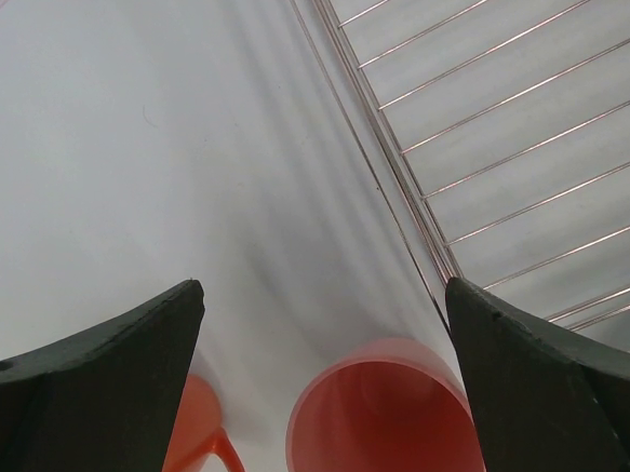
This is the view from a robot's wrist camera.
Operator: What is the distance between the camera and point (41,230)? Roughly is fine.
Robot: Around 0.33 metres
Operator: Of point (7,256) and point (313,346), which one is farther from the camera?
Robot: Point (7,256)
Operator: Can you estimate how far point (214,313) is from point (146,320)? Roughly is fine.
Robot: Around 0.19 metres
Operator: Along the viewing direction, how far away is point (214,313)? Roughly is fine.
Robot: Around 0.29 metres
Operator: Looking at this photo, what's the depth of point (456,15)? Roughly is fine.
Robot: Around 0.26 metres
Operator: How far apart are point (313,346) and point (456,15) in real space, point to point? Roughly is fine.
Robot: Around 0.23 metres
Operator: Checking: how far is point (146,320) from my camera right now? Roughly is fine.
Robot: Around 0.11 metres
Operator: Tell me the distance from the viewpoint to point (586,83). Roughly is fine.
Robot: Around 0.24 metres
